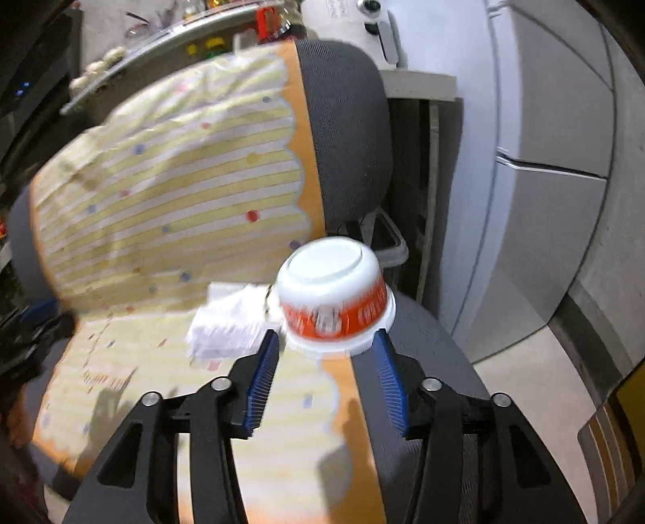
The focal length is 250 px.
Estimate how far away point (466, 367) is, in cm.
20.4
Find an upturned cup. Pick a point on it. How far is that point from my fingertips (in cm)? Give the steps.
Where the fingertips would meet: pixel (326, 342), depth ≈ 12.9 cm
Upturned cup: pixel (335, 294), depth ≈ 22.7 cm
Ahead = object depth - fingertip depth = 22.7 - 12.9 = 9.8 cm
Right of the fingertips ≈ 0.8 cm
Down from the fingertips ≈ -1.7 cm
Distance = √(ahead² + right² + down²) = √(9.8² + 0.8² + (-1.7)²) = 10.0 cm
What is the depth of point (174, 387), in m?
0.229
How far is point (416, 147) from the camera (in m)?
0.444
